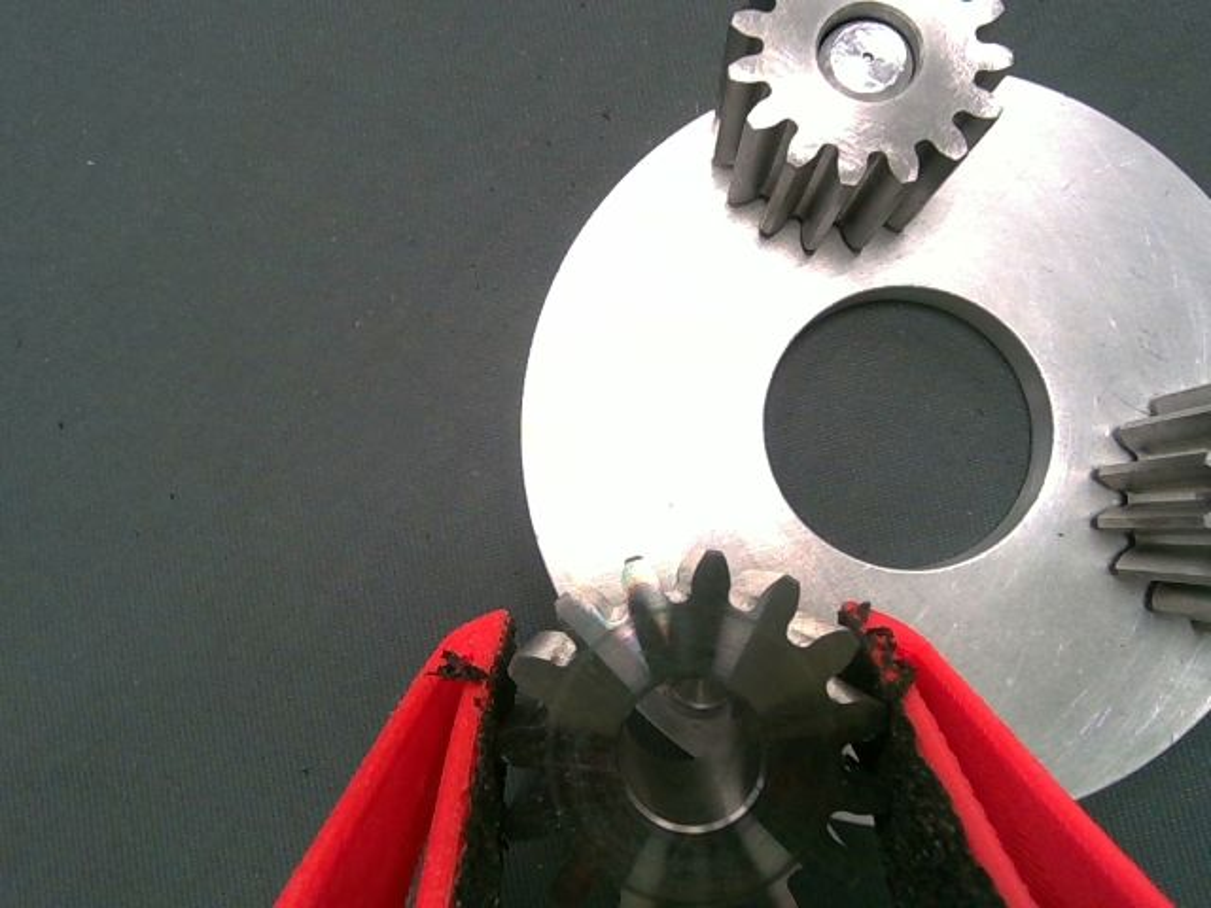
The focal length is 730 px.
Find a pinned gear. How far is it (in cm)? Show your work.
Position in the image: (863, 104)
Opposite edges: (718, 127), (988, 127)
Apparent span = 988 - 718 = 270 px
Actual span ≈ 4.3 cm
Distance = focal length × actual span / apparent span = 730 × 4.3 / 270 = 11.6 cm
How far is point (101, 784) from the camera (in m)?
0.127
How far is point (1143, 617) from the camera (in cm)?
12.4
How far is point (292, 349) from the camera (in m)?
0.138
